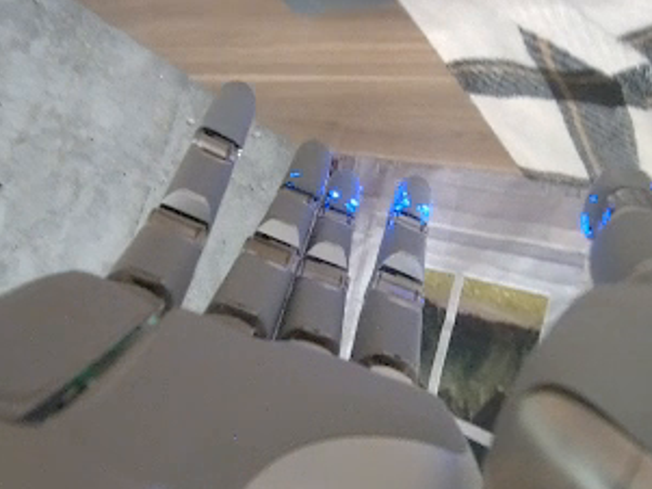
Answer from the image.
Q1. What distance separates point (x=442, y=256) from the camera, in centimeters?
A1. 48.7 centimeters

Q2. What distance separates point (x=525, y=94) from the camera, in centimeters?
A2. 30.2 centimeters

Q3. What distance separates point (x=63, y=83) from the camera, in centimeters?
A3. 41.6 centimeters

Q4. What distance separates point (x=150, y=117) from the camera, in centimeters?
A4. 47.9 centimeters

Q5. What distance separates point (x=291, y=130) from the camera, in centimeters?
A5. 58.8 centimeters

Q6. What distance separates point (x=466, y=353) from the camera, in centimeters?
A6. 45.7 centimeters

